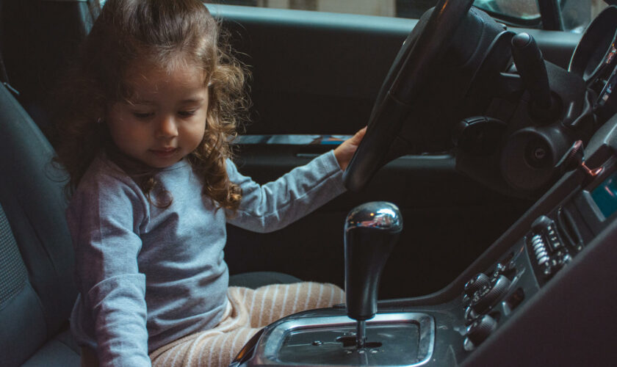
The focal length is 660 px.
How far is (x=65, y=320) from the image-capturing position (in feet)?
3.81

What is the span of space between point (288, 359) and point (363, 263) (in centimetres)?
16

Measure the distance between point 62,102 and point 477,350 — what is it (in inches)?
32.2

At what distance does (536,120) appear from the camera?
0.88 metres

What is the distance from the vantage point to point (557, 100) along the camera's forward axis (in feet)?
2.85

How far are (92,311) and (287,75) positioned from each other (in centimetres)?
80

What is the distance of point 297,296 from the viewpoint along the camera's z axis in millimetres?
1249

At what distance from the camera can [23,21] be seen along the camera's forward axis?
124 centimetres

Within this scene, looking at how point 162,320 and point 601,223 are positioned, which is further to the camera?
point 162,320

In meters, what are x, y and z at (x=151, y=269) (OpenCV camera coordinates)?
(-0.25, 0.14, 1.08)

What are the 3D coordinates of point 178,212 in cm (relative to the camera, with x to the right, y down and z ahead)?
(-22, 5, 110)

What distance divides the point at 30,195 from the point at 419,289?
0.89 m

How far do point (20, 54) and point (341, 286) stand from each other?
86 centimetres

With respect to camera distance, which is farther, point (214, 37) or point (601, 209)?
point (214, 37)

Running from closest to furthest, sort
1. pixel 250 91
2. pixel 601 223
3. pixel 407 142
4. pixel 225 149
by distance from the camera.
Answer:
1. pixel 601 223
2. pixel 407 142
3. pixel 225 149
4. pixel 250 91

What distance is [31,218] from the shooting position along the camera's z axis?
3.63 ft

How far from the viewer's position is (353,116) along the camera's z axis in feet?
5.26

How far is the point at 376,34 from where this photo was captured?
157 centimetres

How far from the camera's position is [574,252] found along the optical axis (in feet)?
2.12

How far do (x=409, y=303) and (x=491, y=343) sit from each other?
0.30 meters

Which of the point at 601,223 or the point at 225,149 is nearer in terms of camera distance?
the point at 601,223

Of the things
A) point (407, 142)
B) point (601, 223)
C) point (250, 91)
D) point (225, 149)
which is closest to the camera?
point (601, 223)

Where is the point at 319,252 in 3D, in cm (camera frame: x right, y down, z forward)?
(3, 16, 157)
